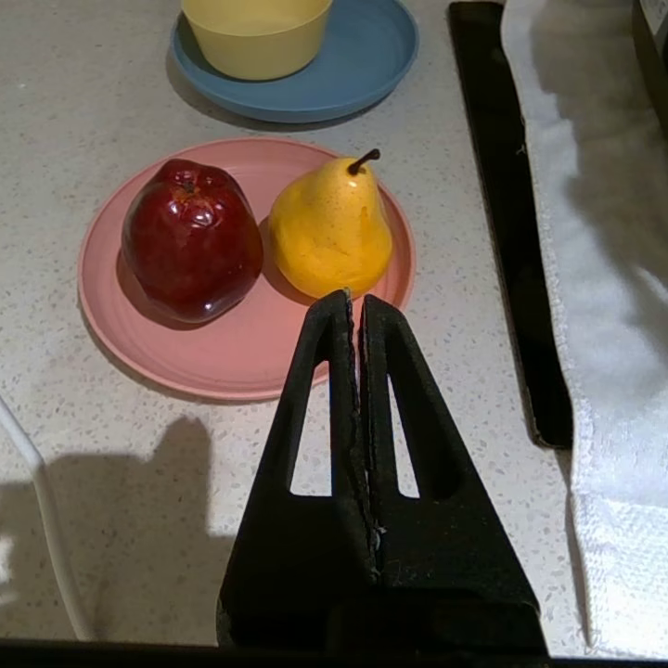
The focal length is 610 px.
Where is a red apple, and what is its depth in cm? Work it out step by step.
Location: (192, 242)
Edge pixels: (135, 197), (246, 294)
Size in the image = √((246 − 135)² + (294 − 197)²) = 147 px
Real size ≈ 7.6 cm
Distance from the camera = focal length × real size ÷ size in the image = 610 × 7.6 ÷ 147 = 31.5 cm
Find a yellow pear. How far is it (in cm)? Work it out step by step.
Location: (333, 233)
Edge pixels: (272, 238), (387, 219)
Size in the image = √((387 − 272)² + (238 − 219)²) = 117 px
Real size ≈ 6.4 cm
Distance from the camera = focal length × real size ÷ size in the image = 610 × 6.4 ÷ 117 = 33.4 cm
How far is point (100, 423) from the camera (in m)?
0.329
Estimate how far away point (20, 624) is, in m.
0.274
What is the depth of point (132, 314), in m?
0.353
